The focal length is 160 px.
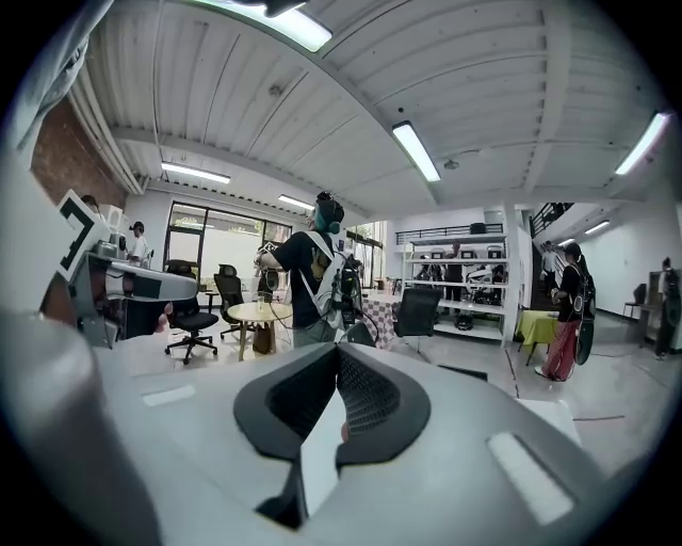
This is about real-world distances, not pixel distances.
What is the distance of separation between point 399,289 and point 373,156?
3909 mm

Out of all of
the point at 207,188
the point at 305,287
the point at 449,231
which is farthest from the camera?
the point at 449,231

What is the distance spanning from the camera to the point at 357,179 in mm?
2826

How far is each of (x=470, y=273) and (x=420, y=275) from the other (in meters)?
1.08

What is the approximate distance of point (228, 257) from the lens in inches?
151.14

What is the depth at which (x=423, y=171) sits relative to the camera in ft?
5.99

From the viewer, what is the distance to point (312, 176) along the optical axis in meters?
2.80

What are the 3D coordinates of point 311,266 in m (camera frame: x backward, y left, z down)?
(-0.899, 0.155, -0.006)

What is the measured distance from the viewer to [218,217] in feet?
11.83

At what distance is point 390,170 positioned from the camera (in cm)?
240.2

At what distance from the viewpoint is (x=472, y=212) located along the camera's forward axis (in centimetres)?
431.4

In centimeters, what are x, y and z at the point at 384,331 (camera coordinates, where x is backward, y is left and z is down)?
(-184.0, -54.6, 77.6)

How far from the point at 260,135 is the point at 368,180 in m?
1.98

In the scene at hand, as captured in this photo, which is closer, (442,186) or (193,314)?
(193,314)

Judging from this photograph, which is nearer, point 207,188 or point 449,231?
point 207,188

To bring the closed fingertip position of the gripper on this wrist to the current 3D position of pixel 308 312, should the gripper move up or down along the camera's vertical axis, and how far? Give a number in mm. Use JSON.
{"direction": "down", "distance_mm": 211}

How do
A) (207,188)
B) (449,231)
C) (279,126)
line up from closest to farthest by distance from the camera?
(279,126), (207,188), (449,231)

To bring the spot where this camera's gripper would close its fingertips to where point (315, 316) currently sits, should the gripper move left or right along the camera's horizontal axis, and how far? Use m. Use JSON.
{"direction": "left", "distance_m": 0.127}

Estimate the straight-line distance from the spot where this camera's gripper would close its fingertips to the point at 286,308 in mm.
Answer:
1553

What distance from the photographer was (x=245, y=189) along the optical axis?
3.25 metres

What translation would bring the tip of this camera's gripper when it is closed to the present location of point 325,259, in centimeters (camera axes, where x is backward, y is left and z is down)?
(-81.7, 7.1, -9.6)

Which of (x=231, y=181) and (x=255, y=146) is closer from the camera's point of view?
(x=255, y=146)

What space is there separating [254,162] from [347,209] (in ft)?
7.57

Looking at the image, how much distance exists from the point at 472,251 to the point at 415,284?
1348 millimetres

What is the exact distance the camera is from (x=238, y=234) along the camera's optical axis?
398.0cm

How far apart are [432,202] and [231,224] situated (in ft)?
16.64

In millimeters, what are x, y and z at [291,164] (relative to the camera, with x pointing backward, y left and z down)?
(-2441, 817, -1759)
